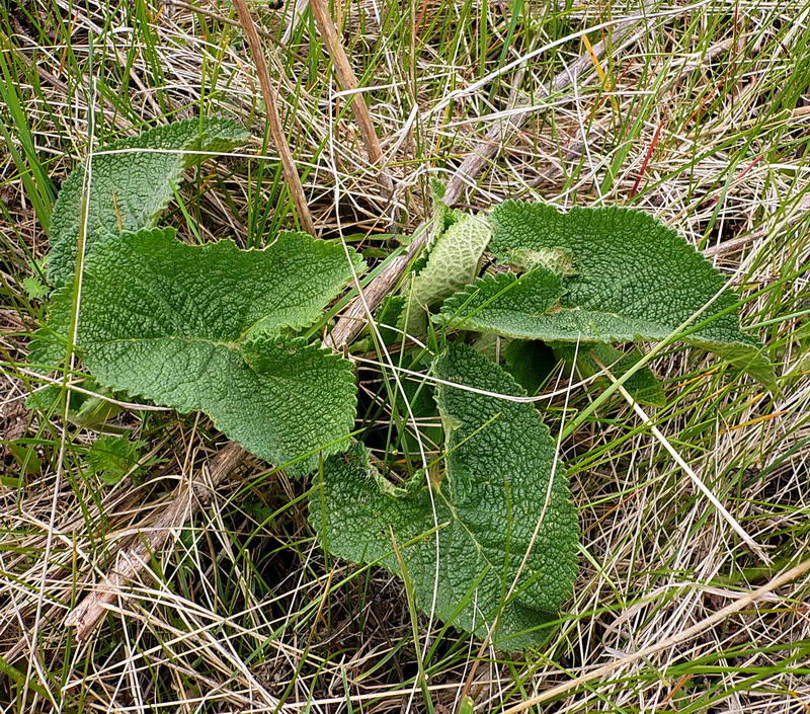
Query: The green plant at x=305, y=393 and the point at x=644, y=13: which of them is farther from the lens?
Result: the point at x=644, y=13
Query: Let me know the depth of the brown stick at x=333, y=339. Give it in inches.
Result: 23.6 in
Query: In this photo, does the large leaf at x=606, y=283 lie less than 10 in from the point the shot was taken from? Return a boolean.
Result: false
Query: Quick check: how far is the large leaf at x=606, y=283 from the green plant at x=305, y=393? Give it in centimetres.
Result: 15.2 cm
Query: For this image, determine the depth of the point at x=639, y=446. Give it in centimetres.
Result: 61.0 cm
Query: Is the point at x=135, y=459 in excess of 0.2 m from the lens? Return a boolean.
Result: true
